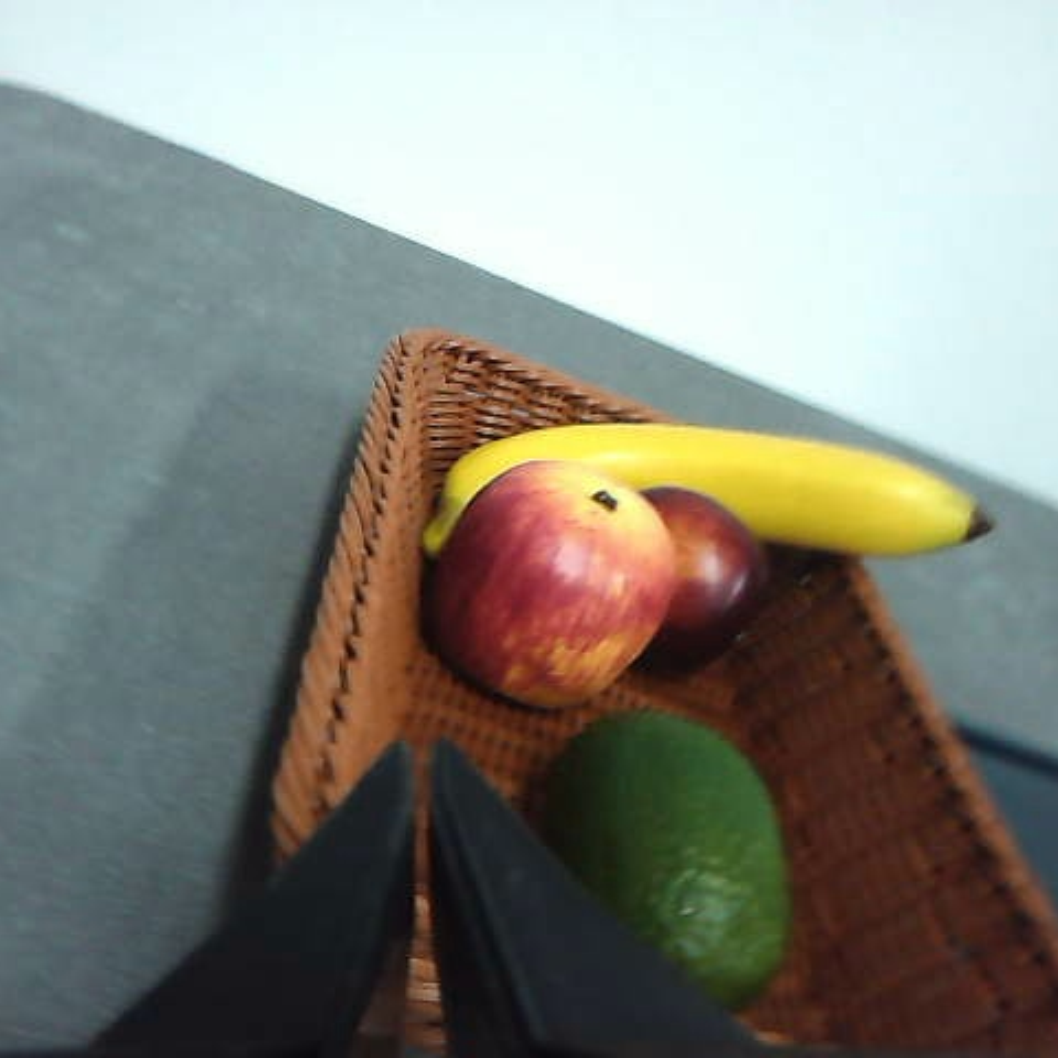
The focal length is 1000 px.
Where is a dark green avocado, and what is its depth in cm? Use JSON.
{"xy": [671, 851], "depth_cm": 21.8}
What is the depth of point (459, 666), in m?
0.314
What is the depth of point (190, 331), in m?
0.466
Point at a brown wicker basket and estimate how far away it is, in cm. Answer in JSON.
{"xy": [364, 574], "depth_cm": 24.9}
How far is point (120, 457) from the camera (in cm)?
36.3
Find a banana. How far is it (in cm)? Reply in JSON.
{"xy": [737, 488], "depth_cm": 38.2}
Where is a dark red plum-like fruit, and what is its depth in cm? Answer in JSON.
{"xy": [713, 574], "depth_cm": 33.9}
